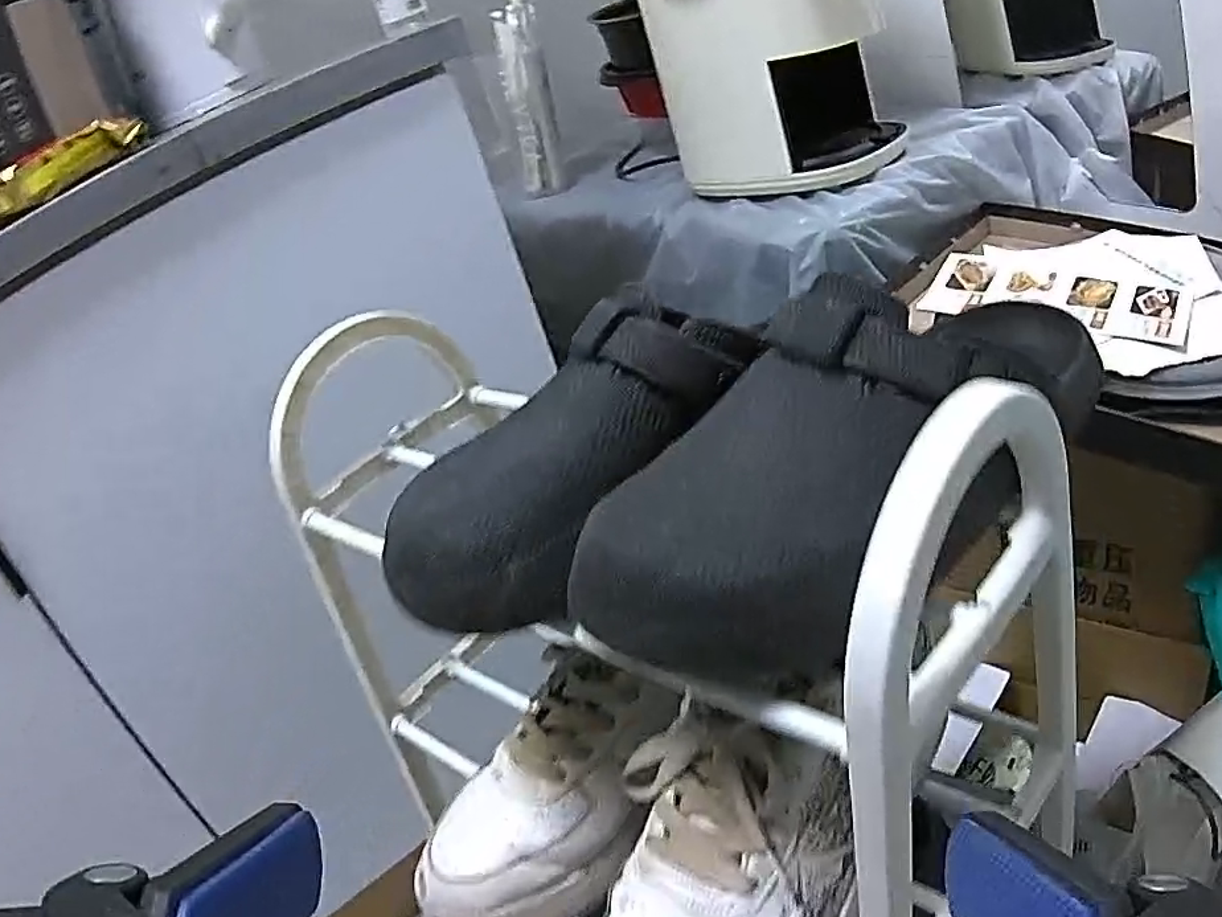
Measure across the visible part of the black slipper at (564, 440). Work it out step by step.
True size ≈ 17.1 cm
Edge pixels: (428, 625), (662, 309)
Size in pixels = sqrt((662 - 428)^2 + (625 - 309)^2) = 393 px
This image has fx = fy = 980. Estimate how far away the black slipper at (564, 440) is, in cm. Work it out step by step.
Distance = focal length * true size / size in pixels = 980 * 17.1 / 393 = 42.6 cm
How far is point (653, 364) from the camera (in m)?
0.411
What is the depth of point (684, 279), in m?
0.903
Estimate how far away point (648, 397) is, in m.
0.414
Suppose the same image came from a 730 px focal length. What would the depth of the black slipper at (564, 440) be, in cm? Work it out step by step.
Distance = focal length * true size / size in pixels = 730 * 17.1 / 393 = 31.8 cm
